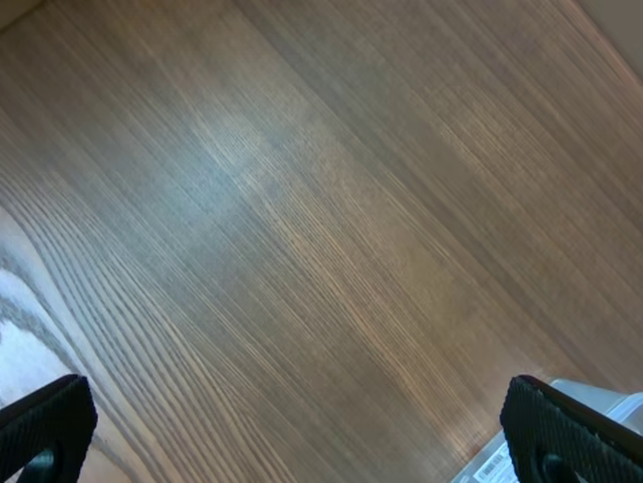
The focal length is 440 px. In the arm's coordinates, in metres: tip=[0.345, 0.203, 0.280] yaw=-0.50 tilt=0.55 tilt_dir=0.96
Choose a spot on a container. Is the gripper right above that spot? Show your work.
Container: pixel (642, 411)
Going straight down, the gripper lands at: (278, 311)
Error right in the image ~ 0.268 m
Error up in the image ~ -0.065 m
Image right, in the arm's axes = (cos(yaw), sin(yaw)) = (cos(-0.50), sin(-0.50)) = (0.878, -0.479)
Image up, in the arm's axes = (-sin(yaw), cos(yaw)) = (0.479, 0.878)
Move = error right * image right + error up * image up = 0.268 * (0.878, -0.479) + (-0.065) * (0.479, 0.878) = (0.204, -0.185) m
New position = tip + move = (0.345, 0.203) + (0.204, -0.185) = (0.549, 0.018) m
Distance to move = sqrt(0.204**2 + (-0.185)**2) = 0.275 m
Lined up (within 0.02 m)? 0.275 >= 0.02, so no
